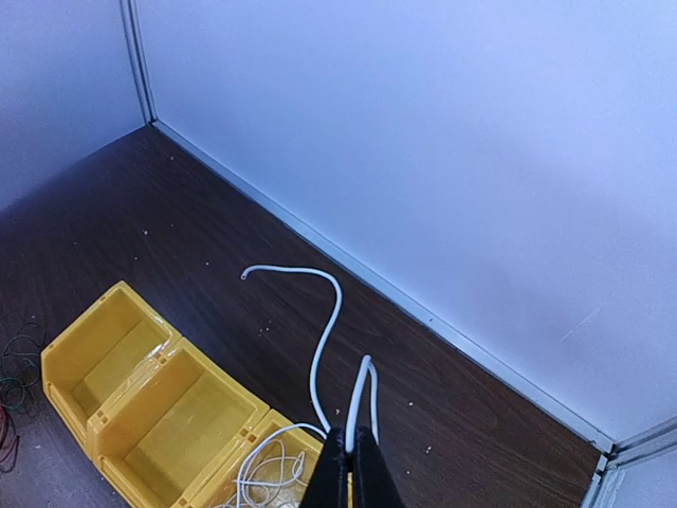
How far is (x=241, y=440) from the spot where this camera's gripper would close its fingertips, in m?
0.24

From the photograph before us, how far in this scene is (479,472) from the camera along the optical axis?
336 mm

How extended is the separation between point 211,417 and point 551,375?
414 millimetres

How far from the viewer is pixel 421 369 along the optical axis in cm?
42.1

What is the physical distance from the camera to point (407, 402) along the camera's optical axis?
393mm

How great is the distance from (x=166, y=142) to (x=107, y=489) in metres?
0.68

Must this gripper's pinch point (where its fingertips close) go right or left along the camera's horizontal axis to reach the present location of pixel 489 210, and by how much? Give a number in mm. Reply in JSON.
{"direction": "right", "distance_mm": 144}

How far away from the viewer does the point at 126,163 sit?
0.65 m

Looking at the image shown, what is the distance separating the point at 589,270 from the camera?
0.944ft

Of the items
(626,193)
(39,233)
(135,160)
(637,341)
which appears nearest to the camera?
(626,193)

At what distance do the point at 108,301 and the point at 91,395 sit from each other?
0.415ft

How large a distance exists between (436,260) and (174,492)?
404mm

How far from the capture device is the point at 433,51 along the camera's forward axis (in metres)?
0.28

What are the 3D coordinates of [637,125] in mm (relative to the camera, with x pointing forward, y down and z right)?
(196, -96, 222)

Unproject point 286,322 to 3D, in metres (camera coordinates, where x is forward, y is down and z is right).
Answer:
(0.452, 0.090, -0.074)

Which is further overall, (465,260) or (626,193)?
(465,260)

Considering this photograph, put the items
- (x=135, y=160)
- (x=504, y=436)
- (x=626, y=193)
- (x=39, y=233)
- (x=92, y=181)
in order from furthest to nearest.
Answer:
(x=135, y=160)
(x=92, y=181)
(x=39, y=233)
(x=504, y=436)
(x=626, y=193)

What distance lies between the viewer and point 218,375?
31.7 cm

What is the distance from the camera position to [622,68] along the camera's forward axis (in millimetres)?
182

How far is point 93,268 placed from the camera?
0.47m

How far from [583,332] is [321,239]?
0.39 meters

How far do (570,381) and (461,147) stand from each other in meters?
0.32

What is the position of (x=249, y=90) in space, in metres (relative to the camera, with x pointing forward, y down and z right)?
(0.489, -0.242, -0.141)

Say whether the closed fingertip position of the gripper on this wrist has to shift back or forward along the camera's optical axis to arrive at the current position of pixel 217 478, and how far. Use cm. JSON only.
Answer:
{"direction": "forward", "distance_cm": 15.9}

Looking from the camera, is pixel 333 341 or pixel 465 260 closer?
pixel 465 260

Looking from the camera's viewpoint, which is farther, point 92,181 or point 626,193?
point 92,181

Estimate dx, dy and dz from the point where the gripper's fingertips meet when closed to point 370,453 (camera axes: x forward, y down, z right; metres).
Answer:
(-0.017, -0.007, 0.005)
